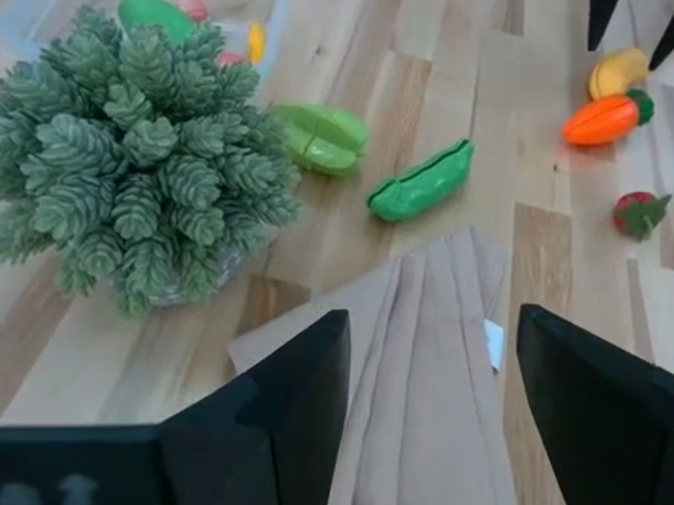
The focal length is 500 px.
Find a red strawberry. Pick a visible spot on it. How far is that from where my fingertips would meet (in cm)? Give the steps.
Where the fingertips would meet: pixel (432, 329), depth ≈ 11.0 cm
Red strawberry: pixel (641, 208), depth ≈ 37.0 cm
Ahead = object depth - fingertip depth = 37.0 - 11.0 = 26.0 cm
Right of the fingertips ≈ 18.1 cm
Down from the fingertips ≈ -4.5 cm
Straight-line distance = √(ahead² + right² + down²) = √(26.0² + 18.1² + (-4.5)²) = 32.0 cm
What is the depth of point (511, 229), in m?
0.37
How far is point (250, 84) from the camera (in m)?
0.25
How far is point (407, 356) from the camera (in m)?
0.28
